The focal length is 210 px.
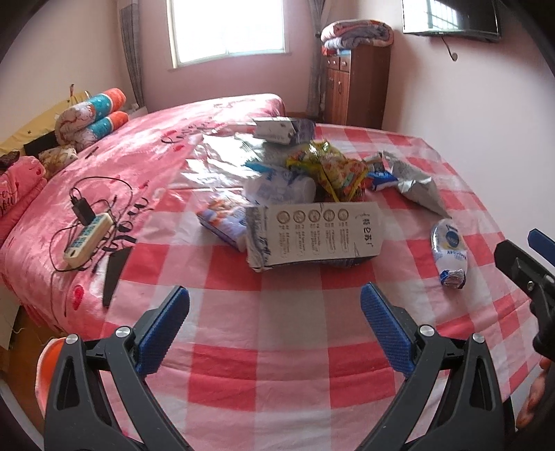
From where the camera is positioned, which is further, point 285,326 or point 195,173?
point 195,173

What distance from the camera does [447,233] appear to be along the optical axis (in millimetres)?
203

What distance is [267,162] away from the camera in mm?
257

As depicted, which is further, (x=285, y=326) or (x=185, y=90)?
(x=185, y=90)

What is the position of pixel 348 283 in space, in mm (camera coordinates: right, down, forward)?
(72, 56, 192)

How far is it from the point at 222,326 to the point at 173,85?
2978mm

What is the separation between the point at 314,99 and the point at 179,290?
264.1cm

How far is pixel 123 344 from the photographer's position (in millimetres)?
54

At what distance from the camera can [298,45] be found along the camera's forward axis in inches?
70.13

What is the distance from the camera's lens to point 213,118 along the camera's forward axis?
3.130ft

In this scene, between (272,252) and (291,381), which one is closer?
(291,381)

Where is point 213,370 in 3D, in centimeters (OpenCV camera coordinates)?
(-5.0, 11.8, 14.0)

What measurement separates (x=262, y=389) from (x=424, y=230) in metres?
0.263

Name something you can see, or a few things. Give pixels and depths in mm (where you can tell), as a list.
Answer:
- red-and-white checked cloth [277,350]: 152 mm
- wooden cabinet [353,85]: 1205 mm
- grey-and-white printed bag [415,180]

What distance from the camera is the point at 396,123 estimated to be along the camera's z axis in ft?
3.827

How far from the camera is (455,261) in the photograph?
169mm

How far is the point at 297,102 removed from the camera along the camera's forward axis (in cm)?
228.8

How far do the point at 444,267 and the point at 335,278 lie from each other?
0.421 ft
